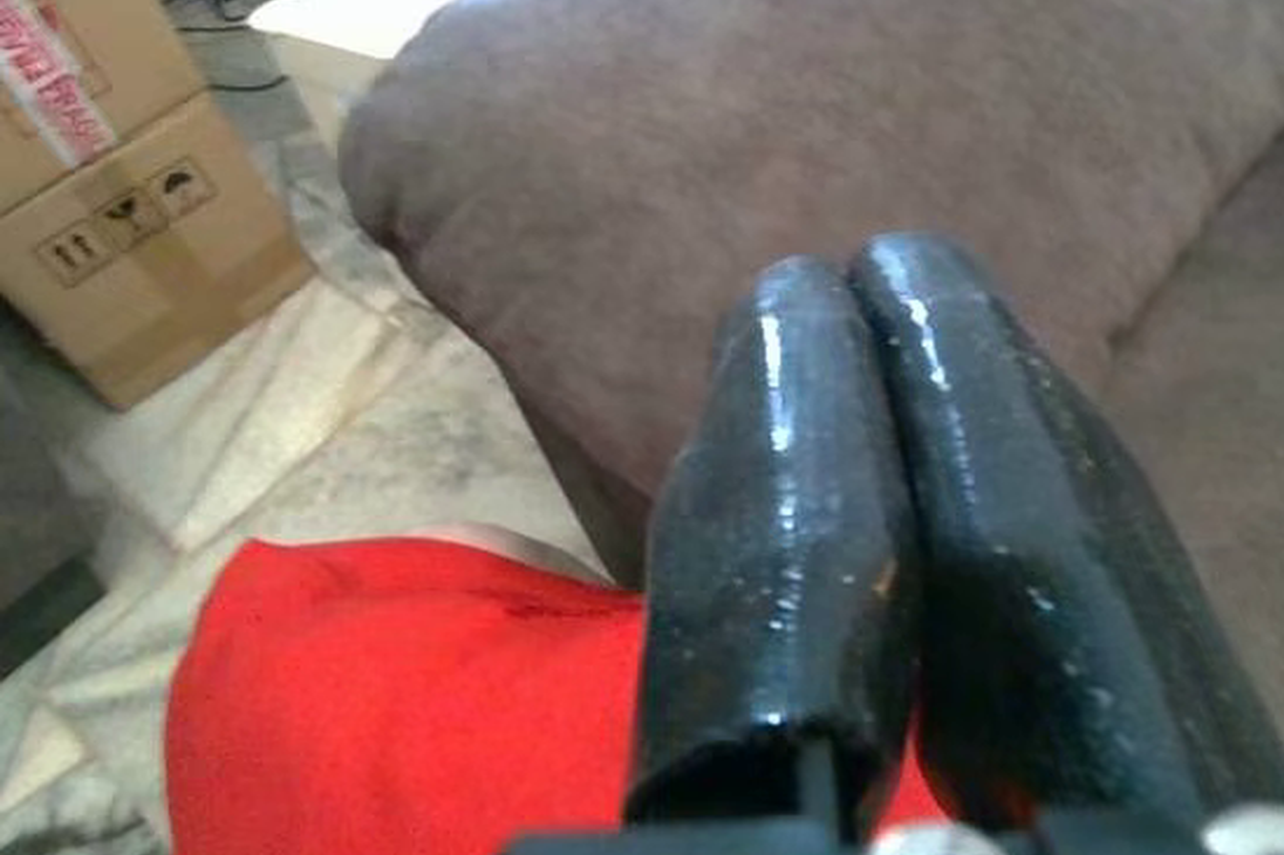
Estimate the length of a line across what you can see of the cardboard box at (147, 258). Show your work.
True span: about 21.7 cm
Opposite edges: (88, 167), (208, 352)
Span in the image = sqrt((208 - 88)^2 + (352 - 167)^2) = 221 px
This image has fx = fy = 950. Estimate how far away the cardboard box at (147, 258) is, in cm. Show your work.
Distance from the camera = focal length * true span / span in the image = 950 * 21.7 / 221 = 93.3 cm
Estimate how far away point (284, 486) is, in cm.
86.2
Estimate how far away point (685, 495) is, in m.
0.06
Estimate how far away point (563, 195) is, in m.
0.28
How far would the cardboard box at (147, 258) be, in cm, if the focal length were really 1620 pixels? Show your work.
Distance from the camera = focal length * true span / span in the image = 1620 * 21.7 / 221 = 159.1 cm
